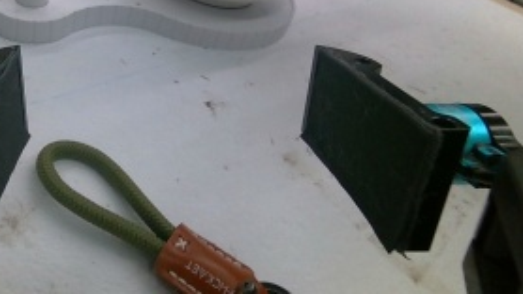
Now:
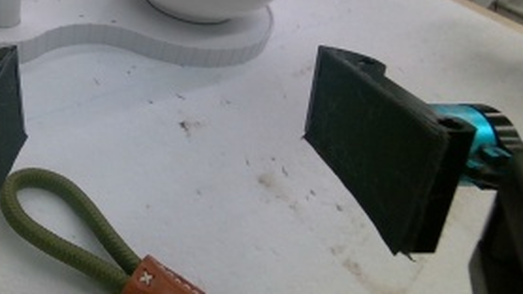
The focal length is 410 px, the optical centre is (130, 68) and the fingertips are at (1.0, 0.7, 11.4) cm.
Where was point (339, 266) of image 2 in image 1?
[364, 241]
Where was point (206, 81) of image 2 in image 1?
[229, 64]
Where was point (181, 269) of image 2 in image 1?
[213, 238]
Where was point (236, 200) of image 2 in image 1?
[262, 176]
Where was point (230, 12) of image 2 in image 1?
out of view
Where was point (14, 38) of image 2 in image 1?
[43, 18]
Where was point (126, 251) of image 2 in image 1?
[161, 219]
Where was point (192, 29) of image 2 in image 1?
[215, 13]
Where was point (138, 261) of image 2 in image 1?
[172, 228]
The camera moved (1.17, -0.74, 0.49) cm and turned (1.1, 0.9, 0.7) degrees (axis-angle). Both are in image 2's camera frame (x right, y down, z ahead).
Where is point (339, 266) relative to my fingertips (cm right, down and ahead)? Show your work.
Same point in image 1: (364, 241)
Lens distortion: small
Corrected for the turn = (364, 241) rotated by (-1.1, -0.9, -0.7) degrees = (360, 246)
Disparity in x = 360 - 339 = 21 px
Pixels from centre = 360 - 130 = 230 px
Depth = (focal length × move right - pixels from centre × move ahead) / disparity = (410 × 1.17 - 230 × 0.49) / 21 = (479.7 - 112.7) / 21 = 367 / 21 = 17.5 cm
Right of the camera ≈ 9.0 cm
Down from the camera ≈ 8.6 cm
From the fingertips = (right, down, depth) - fingertips = (9.0, 8.6, 17.5) - (1.0, 0.7, 11.4) = (8.0, 7.9, 6.1) cm
Would closing now pinch that exact spot? no
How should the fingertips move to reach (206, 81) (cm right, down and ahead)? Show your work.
Same point in image 1: (229, 64)
Lens distortion: small
Corrected for the turn = (229, 64) rotated by (-1.1, -0.9, -0.7) degrees = (222, 71)
Disparity in x = 222 - 206 = 16 px
Pixels from centre = 222 - 130 = 92 px
Depth = (focal length × move right - pixels from centre × move ahead) / disparity = (410 × 1.17 - 92 × 0.49) / 16 = (479.7 - 45.08) / 16 = 434.62 / 16 = 27.2 cm
Right of the camera = (x - centre x) × depth / focal length = (206 - 130) × 27.2 / 410 = 5.0 cm
Down from the camera = (y - centre y) × depth / focal length = (81 - 68) × 27.2 / 410 = 0.9 cm
From the fingertips = (right, down, depth) - fingertips = (5.0, 0.9, 27.2) - (1.0, 0.7, 11.4) = (4.0, 0.2, 15.8) cm
Would closing now pinch that exact spot? no
